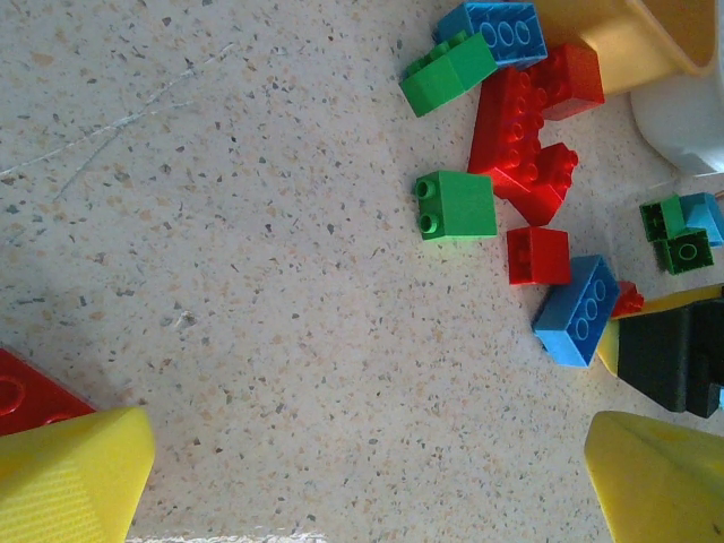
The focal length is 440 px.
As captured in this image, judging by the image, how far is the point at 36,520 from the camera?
63 mm

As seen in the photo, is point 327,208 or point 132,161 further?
point 327,208

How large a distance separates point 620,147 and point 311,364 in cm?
31.4

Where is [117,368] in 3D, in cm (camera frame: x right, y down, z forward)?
(-7.6, 3.0, 13.6)

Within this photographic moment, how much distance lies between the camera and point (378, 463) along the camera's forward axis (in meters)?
0.189

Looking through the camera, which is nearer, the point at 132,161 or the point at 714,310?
the point at 132,161

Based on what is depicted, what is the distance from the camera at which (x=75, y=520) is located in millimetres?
71

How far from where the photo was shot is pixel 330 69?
193 mm

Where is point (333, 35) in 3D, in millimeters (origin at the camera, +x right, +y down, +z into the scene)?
(-13, -105, 195)

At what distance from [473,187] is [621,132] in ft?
0.704

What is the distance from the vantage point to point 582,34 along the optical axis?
257 mm

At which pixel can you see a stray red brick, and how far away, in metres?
[28, 396], 0.110 metres

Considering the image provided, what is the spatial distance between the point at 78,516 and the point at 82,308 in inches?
3.03

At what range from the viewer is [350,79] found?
19.8 cm

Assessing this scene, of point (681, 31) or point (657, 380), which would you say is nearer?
point (657, 380)

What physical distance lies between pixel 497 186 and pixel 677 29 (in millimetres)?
215

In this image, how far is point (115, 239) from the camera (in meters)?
0.139

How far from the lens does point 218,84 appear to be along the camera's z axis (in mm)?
163
